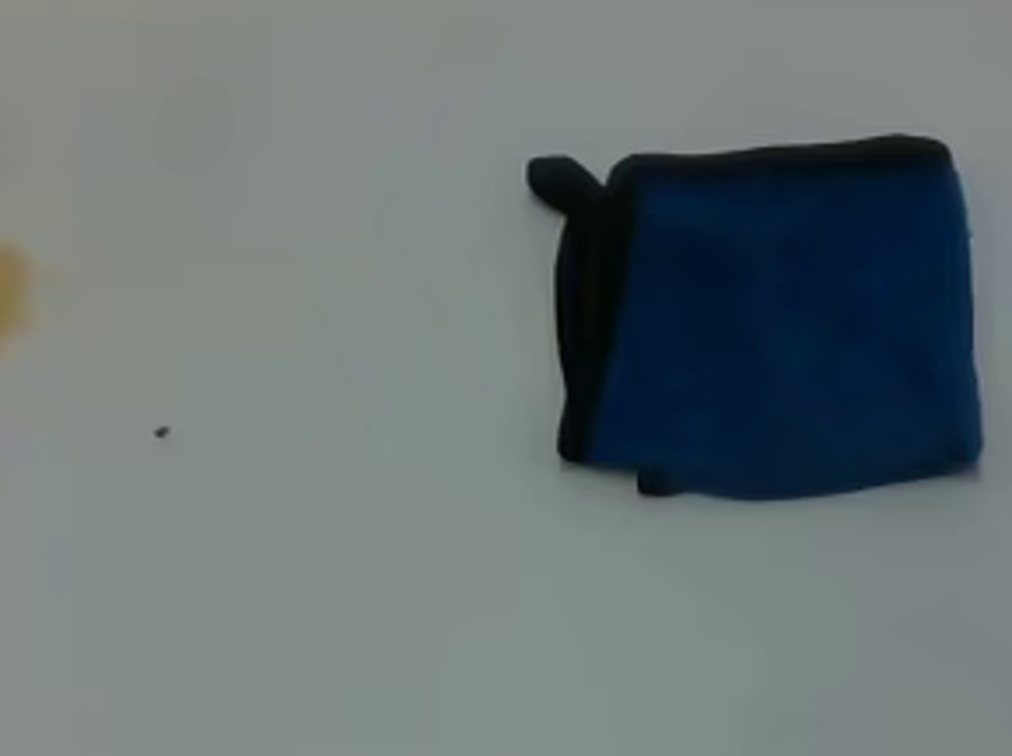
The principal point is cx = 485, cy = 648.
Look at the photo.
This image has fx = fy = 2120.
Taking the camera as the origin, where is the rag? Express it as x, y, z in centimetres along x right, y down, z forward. (8.0, -9.2, 58.7)
